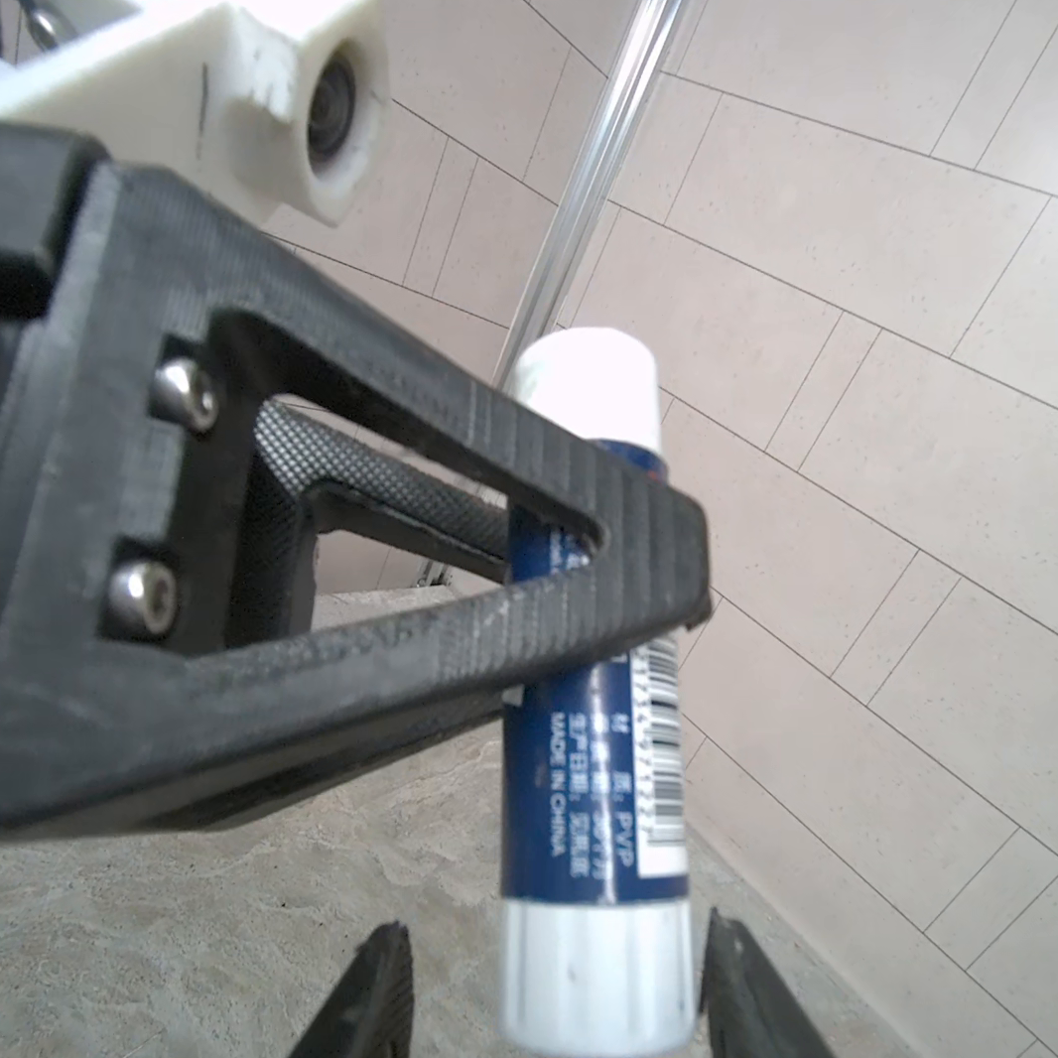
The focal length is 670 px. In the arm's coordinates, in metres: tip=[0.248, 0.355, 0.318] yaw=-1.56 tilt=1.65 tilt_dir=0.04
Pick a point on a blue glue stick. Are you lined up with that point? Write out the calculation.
Blue glue stick: pixel (596, 794)
Where the gripper would land if lowered vertically: (548, 963)
Error right in the picture ≈ -0.006 m (as if seen from straight overhead; perspective puts the point's pixel right of the landing spot)
Error up in the picture ≈ -0.001 m
Picture right, in the arm's axes = (cos(yaw), sin(yaw)) = (cos(-1.56), sin(-1.56)) = (0.011, -1.000)
Picture up, in the arm's axes = (-sin(yaw), cos(yaw)) = (1.000, 0.011)
Move = error right * picture right + error up * picture up = -0.006 * (0.011, -1.000) + (-0.001) * (1.000, 0.011) = (-0.001, 0.006) m
Goal = tip + move = (0.248, 0.355) + (-0.001, 0.006) = (0.247, 0.361) m
Length of the move = sqrt((-0.001)^2 + 0.006^2) = 0.006 m
Lined up (within 0.02 m)? 0.006 < 0.02, so yes
